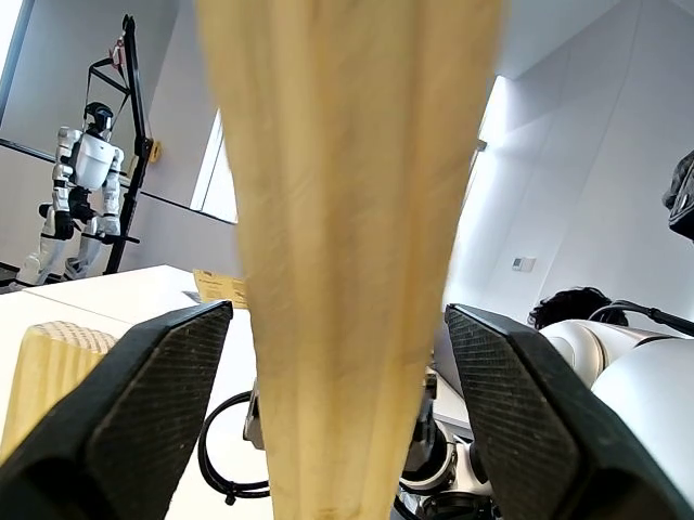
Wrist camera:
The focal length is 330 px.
Tell me if the spot at pixel [583, 402] is nearer to the camera than 2.7 cm. Reply YES or NO.
NO
Let me know the depth of the spot at pixel [281, 177]. Answer in centimeters. Roughly is fine.
7 cm
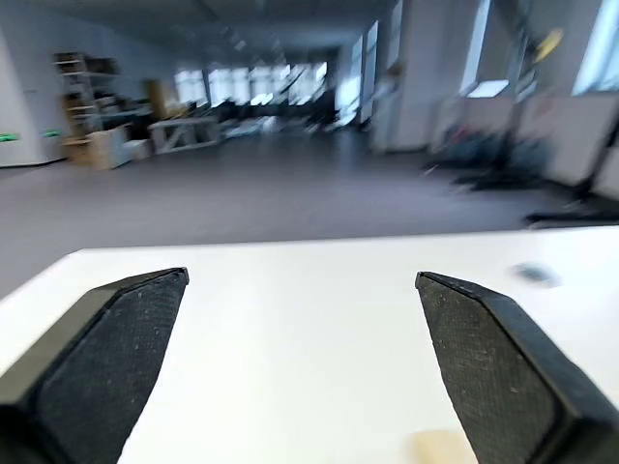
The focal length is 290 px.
Tell me if the spot at pixel [349, 331] is nearer to the camera than 20 cm. Reply YES or NO.
NO
Let me know the depth of the spot at pixel [427, 449]. Answer in centimeters. Roughly is fine.
20 cm
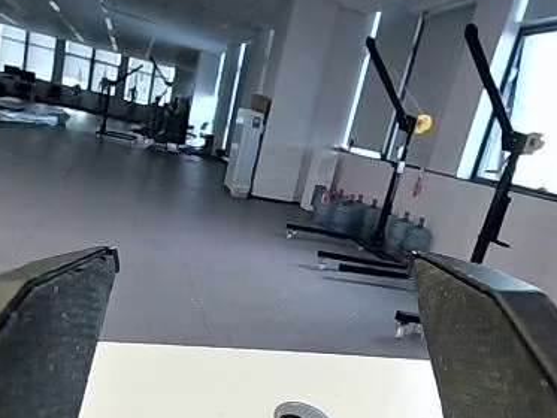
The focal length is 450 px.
Tell me if the spot at pixel [399, 408] is nearer to the camera than 26 cm. Reply YES or NO.
NO
Let me know the depth of the spot at pixel [162, 396]. Answer in centimeters. Roughly is fine.
42 cm
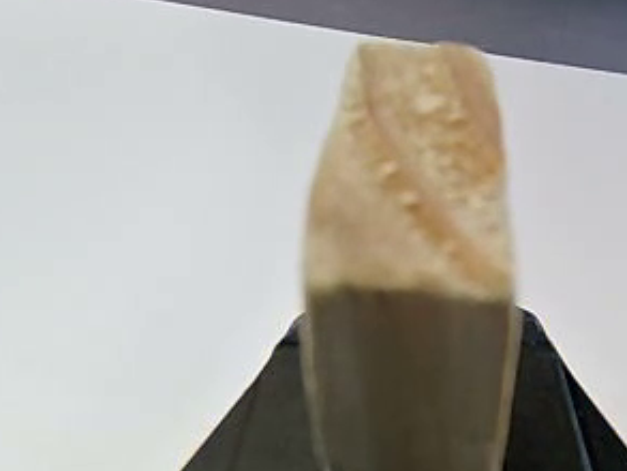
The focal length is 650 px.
Tell me if the spot at pixel [625, 290] is nearer to the camera than 50 cm. Reply YES or NO.
YES
Let me know the depth of the spot at pixel [112, 380]. Answer in centimeters. Roughly is fine.
23 cm
